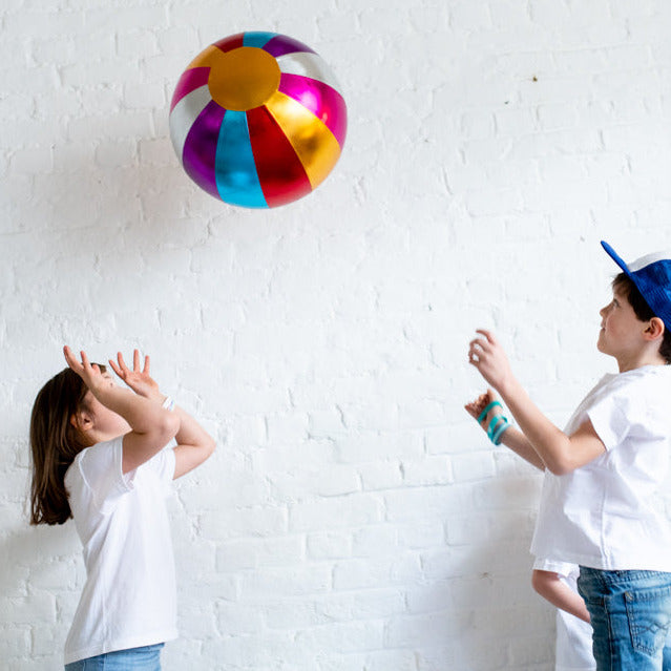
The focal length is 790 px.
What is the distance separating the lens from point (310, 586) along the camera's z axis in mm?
1858

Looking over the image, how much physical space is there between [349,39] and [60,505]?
123 centimetres

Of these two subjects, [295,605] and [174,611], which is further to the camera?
[295,605]

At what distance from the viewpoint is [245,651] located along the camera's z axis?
1.84 m

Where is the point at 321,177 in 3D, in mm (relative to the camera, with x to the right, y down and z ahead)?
(-27, -311, 1567)

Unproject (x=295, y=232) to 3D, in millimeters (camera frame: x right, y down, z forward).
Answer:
(-94, -242, 1870)

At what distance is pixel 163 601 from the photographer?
150cm

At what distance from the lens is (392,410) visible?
1871mm

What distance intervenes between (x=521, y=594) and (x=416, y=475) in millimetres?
382

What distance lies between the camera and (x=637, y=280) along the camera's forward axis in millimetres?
1495

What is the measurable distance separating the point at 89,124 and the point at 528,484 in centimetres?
134

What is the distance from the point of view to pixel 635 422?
1.42 m

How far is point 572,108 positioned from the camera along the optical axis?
1910mm

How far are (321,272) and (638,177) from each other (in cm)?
80

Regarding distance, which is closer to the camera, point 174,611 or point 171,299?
point 174,611

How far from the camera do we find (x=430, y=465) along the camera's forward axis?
1879mm

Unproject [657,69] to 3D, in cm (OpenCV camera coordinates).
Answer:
(78, -64, 192)

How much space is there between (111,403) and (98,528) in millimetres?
280

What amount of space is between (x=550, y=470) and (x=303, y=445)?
65 centimetres

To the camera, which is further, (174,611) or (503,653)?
(503,653)

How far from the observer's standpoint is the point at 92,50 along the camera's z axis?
6.09ft
